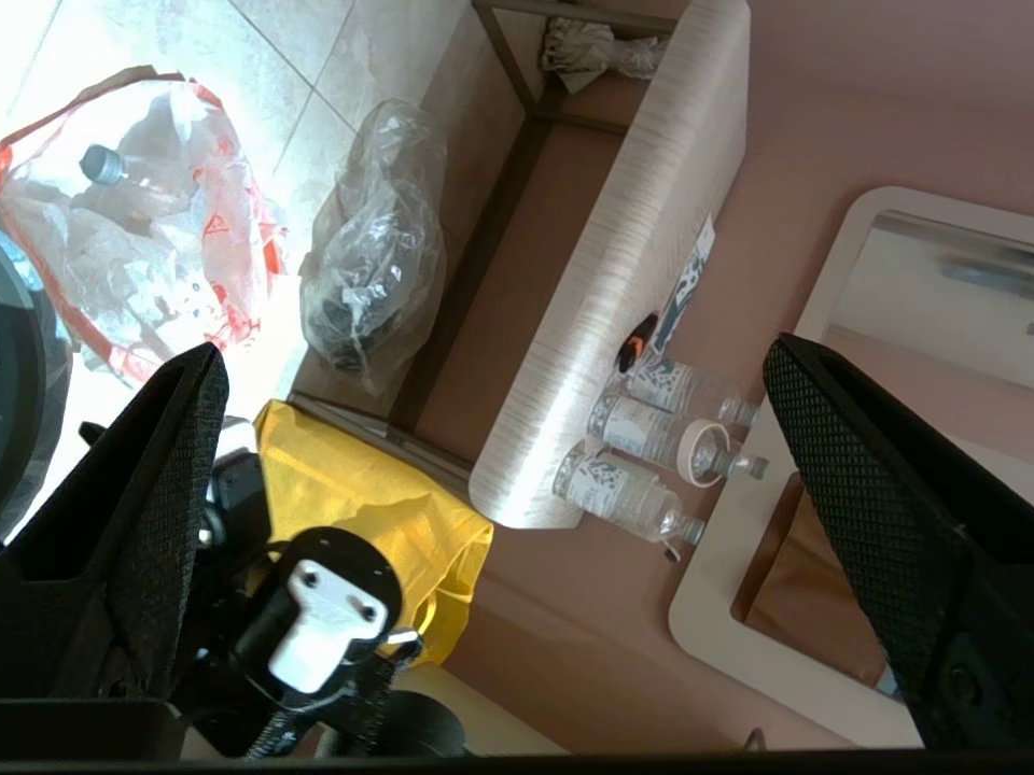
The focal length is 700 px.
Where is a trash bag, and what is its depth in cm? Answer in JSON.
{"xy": [374, 262], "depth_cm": 86.4}
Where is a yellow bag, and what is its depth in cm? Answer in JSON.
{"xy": [340, 485], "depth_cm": 87.6}
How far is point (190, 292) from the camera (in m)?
0.499
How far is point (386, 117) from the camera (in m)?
0.910
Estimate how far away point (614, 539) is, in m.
1.072
